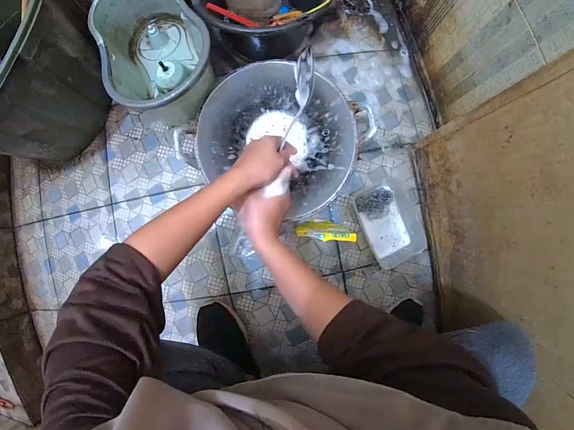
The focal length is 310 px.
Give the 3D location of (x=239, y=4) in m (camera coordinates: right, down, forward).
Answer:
(-0.097, -0.437, 0.534)

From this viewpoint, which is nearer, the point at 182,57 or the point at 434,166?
the point at 434,166

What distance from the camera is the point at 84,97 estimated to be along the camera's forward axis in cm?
56.8

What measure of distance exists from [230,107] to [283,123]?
0.121 meters

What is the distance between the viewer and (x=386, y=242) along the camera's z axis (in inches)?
26.07

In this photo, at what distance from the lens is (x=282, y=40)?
63.0 centimetres

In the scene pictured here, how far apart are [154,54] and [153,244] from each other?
589mm

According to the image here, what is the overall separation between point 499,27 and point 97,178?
0.913m

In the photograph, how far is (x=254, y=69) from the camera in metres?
0.604

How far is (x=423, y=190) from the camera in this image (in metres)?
0.622

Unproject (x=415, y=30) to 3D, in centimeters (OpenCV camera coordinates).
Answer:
(32.4, -44.7, 61.9)

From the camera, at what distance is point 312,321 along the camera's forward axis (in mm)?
380

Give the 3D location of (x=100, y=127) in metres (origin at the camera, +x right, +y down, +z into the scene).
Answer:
(-0.469, -0.212, 0.655)

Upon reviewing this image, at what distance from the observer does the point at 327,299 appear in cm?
37.5

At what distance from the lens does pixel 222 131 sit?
24.52 inches

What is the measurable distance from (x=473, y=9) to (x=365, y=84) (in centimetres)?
32.9

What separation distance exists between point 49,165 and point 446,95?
40.76 inches

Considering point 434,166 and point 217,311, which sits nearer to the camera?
point 434,166

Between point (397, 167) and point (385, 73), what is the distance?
0.242m

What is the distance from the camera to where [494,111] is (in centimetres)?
33.0
